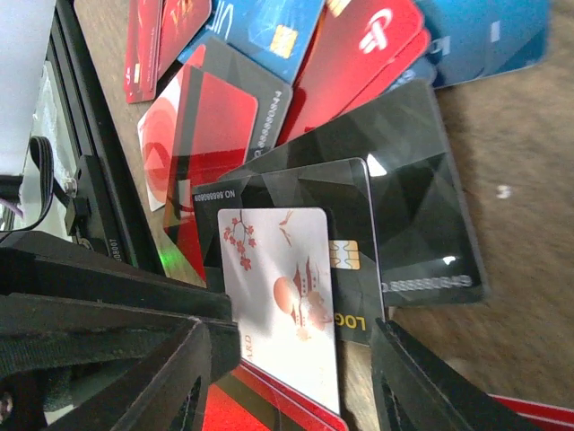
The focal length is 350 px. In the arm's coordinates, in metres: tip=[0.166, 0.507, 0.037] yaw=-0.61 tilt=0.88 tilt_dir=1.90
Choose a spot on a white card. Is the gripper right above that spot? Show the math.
White card: pixel (273, 247)
Where the gripper would land: (327, 330)
Gap right in the picture: about -0.021 m
Gap up in the picture: about 0.025 m
Picture right, in the arm's axes = (cos(yaw), sin(yaw)) = (cos(-0.61), sin(-0.61)) = (0.820, -0.573)
Picture up, in the arm's axes = (-sin(yaw), cos(yaw)) = (0.573, 0.820)
Move = gap right * picture right + gap up * picture up = -0.021 * (0.820, -0.573) + 0.025 * (0.573, 0.820) = (-0.003, 0.033) m
Goal = tip + move = (0.166, 0.507) + (-0.003, 0.033) = (0.163, 0.540) m
Length of the move = sqrt((-0.003)^2 + 0.033^2) = 0.033 m
Lined up (within 0.02 m)? 0.033 >= 0.02, so no
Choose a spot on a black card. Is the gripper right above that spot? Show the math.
Black card: pixel (335, 186)
Where the gripper would land: (327, 330)
Gap right in the picture: about 0.006 m
Gap up in the picture: about 0.043 m
Picture right, in the arm's axes = (cos(yaw), sin(yaw)) = (cos(-0.61), sin(-0.61)) = (0.820, -0.573)
Picture up, in the arm's axes = (-sin(yaw), cos(yaw)) = (0.573, 0.820)
Move = gap right * picture right + gap up * picture up = 0.006 * (0.820, -0.573) + 0.043 * (0.573, 0.820) = (0.030, 0.032) m
Goal = tip + move = (0.166, 0.507) + (0.030, 0.032) = (0.196, 0.539) m
Length of the move = sqrt(0.030^2 + 0.032^2) = 0.044 m
Lined up (within 0.02 m)? 0.044 >= 0.02, so no
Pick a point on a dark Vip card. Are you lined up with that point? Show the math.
Dark Vip card: pixel (429, 256)
Where the gripper would land: (327, 330)
Gap right in the picture: about 0.031 m
Gap up in the picture: about 0.024 m
Picture right, in the arm's axes = (cos(yaw), sin(yaw)) = (cos(-0.61), sin(-0.61)) = (0.820, -0.573)
Picture up, in the arm's axes = (-sin(yaw), cos(yaw)) = (0.573, 0.820)
Move = gap right * picture right + gap up * picture up = 0.031 * (0.820, -0.573) + 0.024 * (0.573, 0.820) = (0.039, 0.002) m
Goal = tip + move = (0.166, 0.507) + (0.039, 0.002) = (0.205, 0.509) m
Length of the move = sqrt(0.039^2 + 0.002^2) = 0.039 m
Lined up (within 0.02 m)? 0.039 >= 0.02, so no
